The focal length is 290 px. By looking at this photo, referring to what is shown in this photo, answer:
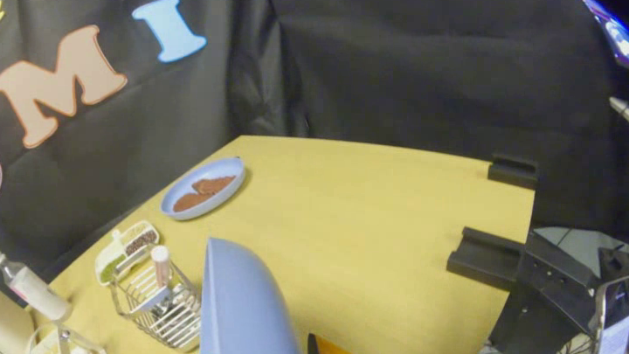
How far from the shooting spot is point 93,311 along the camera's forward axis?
1.089 feet

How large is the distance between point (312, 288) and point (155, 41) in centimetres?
91.2

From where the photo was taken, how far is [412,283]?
273 mm

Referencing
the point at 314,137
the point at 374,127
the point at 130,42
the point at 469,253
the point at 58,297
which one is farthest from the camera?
the point at 314,137

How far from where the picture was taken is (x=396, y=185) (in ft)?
1.393

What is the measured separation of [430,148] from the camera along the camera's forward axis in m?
0.908

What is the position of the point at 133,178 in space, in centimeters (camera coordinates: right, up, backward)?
(-54.8, 1.8, -75.2)

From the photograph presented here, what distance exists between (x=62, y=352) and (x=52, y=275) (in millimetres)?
685

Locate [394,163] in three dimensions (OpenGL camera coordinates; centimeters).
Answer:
(13.5, 2.9, -47.5)

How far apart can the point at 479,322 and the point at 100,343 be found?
1.669ft

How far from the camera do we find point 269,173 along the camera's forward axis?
572mm

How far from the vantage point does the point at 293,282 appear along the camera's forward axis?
32.1 centimetres

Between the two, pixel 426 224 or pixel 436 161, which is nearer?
pixel 426 224

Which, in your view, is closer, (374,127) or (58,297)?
(58,297)

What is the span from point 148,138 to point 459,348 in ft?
3.013

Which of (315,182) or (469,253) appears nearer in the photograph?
(469,253)

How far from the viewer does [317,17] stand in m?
0.841

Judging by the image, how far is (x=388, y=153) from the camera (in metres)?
0.508

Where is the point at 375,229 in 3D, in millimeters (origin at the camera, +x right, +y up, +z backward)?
(80, -76, -360)

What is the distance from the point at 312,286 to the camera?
1.013 ft

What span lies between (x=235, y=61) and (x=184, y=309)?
0.919 metres

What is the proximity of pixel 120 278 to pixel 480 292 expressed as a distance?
54.9cm

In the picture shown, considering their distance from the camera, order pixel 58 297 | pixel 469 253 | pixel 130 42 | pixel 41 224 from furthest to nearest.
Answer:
pixel 130 42
pixel 41 224
pixel 58 297
pixel 469 253
